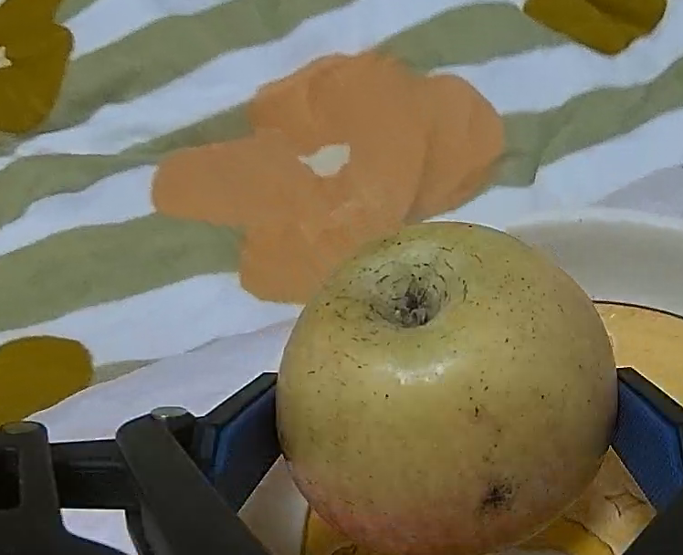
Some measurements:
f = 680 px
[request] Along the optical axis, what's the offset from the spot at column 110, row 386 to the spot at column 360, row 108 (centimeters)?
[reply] 28.7
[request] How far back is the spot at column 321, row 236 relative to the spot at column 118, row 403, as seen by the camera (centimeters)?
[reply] 23.9
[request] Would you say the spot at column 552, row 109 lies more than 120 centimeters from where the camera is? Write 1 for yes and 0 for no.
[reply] 0
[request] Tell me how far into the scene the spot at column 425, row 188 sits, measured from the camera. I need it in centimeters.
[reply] 50.6
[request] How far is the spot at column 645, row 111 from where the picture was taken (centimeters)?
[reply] 49.6
